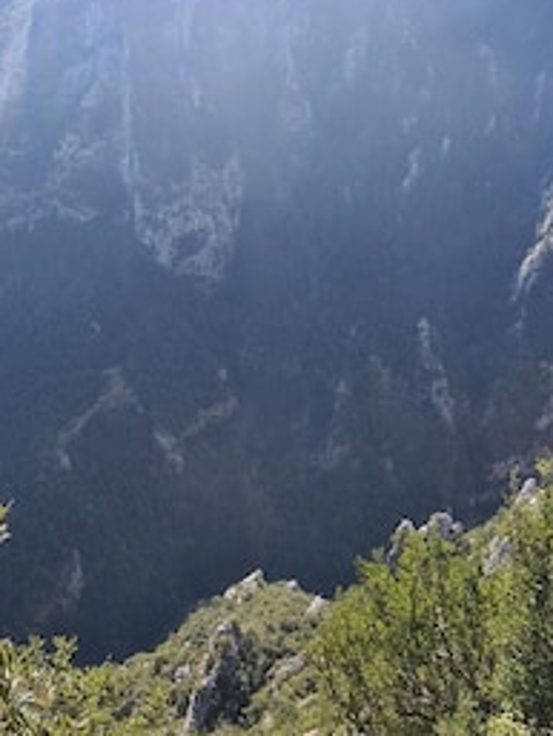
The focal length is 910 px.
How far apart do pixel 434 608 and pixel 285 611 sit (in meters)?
66.1

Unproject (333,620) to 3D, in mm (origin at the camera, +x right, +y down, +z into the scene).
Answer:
(665, 3027, 11070)

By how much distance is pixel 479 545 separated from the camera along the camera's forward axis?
34.9ft

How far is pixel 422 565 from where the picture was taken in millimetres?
10182

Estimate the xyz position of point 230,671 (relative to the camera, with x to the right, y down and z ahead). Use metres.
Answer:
(-2.92, 18.69, 56.46)

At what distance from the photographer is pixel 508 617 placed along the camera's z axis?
8.65 m

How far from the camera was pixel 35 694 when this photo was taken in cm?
380

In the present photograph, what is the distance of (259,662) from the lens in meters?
60.9

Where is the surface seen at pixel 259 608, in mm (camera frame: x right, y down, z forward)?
(-1556, 19876, 75753)

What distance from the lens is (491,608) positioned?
9644 millimetres

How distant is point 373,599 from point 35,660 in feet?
21.7

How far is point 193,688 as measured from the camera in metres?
59.4

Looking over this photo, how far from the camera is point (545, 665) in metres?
8.07

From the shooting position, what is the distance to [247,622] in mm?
70570
